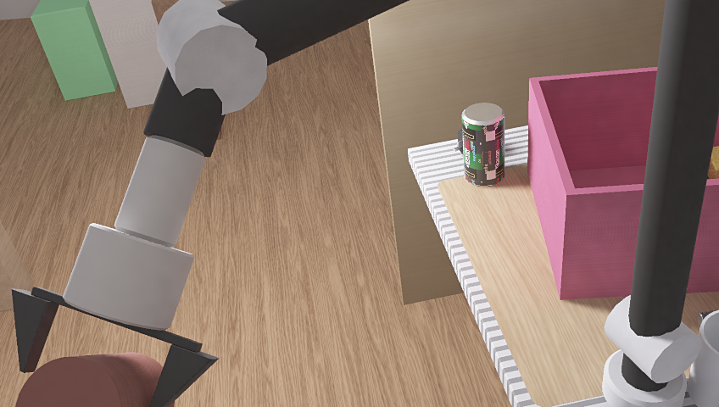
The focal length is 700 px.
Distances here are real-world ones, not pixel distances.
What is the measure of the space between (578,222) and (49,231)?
1920 millimetres

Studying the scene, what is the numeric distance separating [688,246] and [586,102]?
0.48 m

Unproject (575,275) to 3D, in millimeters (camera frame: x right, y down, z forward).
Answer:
(274, 91, 892)

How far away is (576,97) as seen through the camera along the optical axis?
1061 mm

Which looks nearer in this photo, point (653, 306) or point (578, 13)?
point (653, 306)

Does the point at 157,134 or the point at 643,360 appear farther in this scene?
the point at 643,360

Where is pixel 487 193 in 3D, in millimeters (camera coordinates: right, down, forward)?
(204, -16, 1123)

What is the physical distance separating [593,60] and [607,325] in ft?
2.93

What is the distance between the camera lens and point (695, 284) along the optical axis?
891mm

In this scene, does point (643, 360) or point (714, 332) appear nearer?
point (643, 360)

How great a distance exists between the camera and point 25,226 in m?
2.32

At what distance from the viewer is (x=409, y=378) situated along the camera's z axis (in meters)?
1.62

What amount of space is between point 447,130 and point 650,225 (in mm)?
924

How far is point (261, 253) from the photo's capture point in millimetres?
2054

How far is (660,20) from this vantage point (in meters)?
1.46

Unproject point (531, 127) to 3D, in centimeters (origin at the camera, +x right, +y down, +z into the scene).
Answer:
(26.3, -11.6, 107.7)

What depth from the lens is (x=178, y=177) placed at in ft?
1.56

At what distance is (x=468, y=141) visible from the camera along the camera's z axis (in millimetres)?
1098

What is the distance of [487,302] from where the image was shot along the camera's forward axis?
0.93 m

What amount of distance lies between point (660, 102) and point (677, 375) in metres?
0.32

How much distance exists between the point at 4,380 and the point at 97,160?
103.6cm

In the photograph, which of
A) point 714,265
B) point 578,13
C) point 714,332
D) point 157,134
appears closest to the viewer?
point 157,134

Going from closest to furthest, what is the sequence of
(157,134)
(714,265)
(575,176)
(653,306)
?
(157,134), (653,306), (714,265), (575,176)
